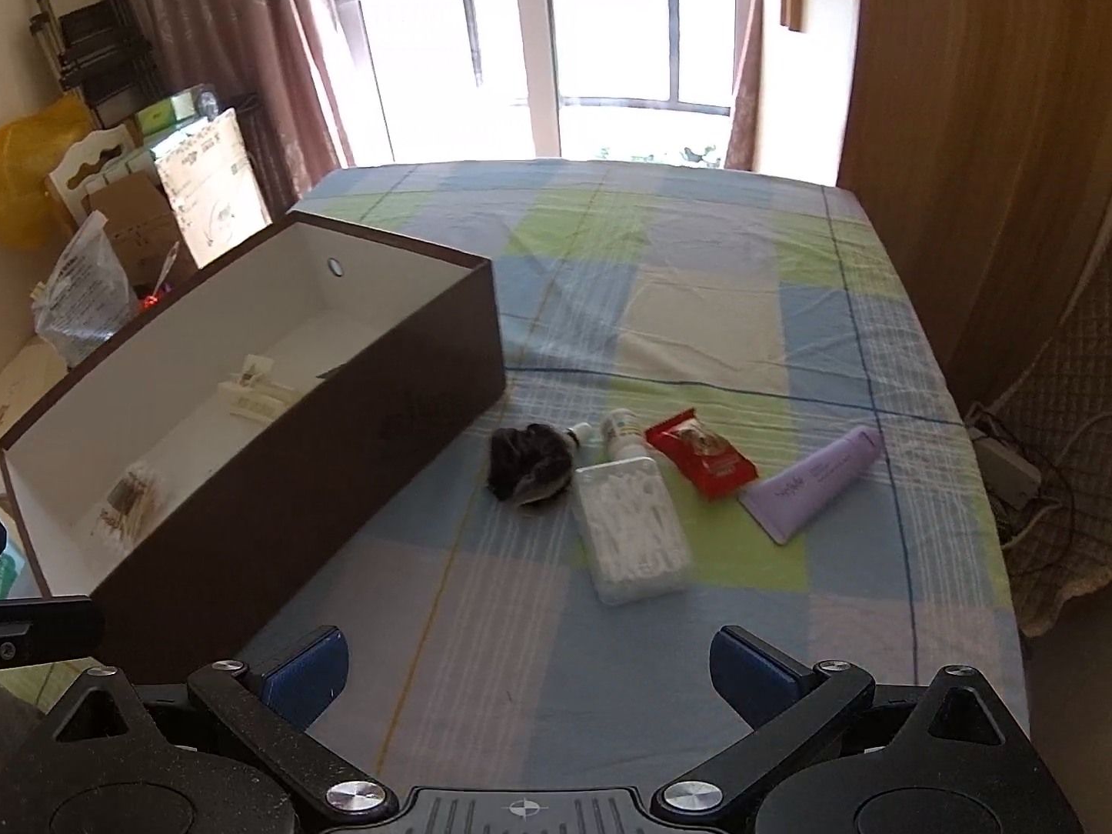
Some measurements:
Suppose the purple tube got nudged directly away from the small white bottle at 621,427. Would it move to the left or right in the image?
right
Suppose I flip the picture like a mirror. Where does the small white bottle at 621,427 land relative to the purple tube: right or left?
right
